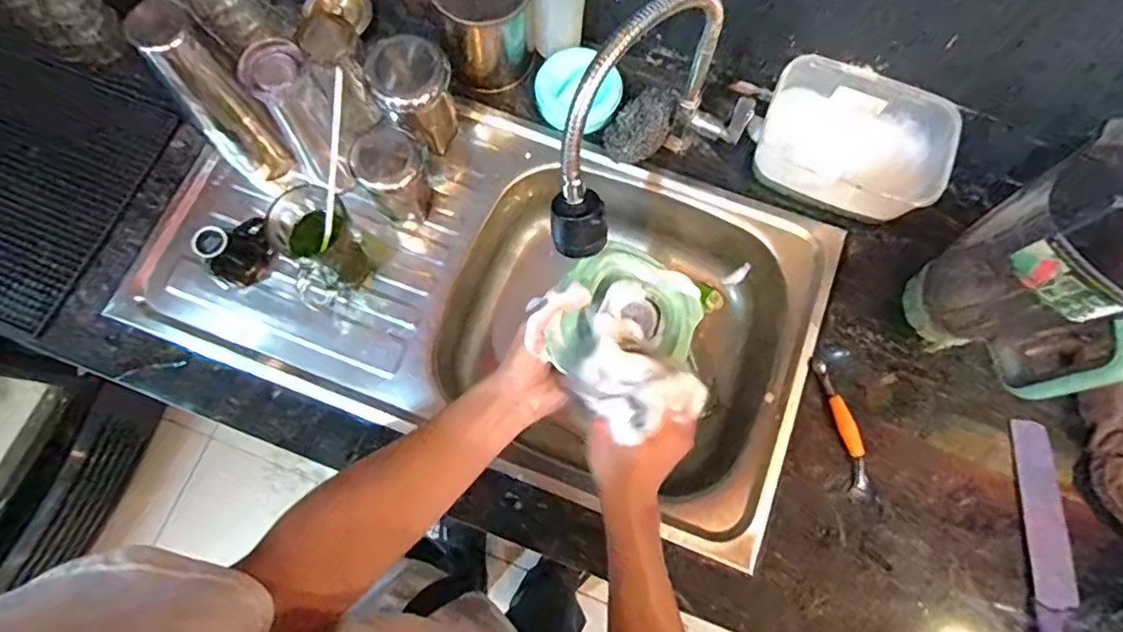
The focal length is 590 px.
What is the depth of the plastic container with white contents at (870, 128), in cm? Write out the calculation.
Opposite edges: (766, 112), (949, 177)
Actual size ≈ 22.3 cm
Size in pixels = √((949 − 766)² + (177 − 112)²) = 194 px
Depth = focal length × actual size / size in pixels = 590 × 22.3 / 194 = 67.8 cm
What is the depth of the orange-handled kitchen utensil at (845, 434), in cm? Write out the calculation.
Opposite edges: (824, 361), (865, 500)
Actual size ≈ 15.5 cm
Size in pixels = √((865 − 824)² + (500 − 361)²) = 145 px
Depth = focal length × actual size / size in pixels = 590 × 15.5 / 145 = 63.1 cm
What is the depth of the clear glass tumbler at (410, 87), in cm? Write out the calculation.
Opposite edges: (433, 42), (433, 153)
Actual size ≈ 12.4 cm
Size in pixels = 153 − 42 = 111 px
Depth = focal length × actual size / size in pixels = 590 × 12.4 / 111 = 65.9 cm
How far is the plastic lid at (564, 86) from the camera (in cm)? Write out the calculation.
Opposite edges: (533, 88), (623, 88)
Actual size ≈ 10.9 cm
Size in pixels = 623 − 533 = 90 px
Depth = focal length × actual size / size in pixels = 590 × 10.9 / 90 = 71.5 cm
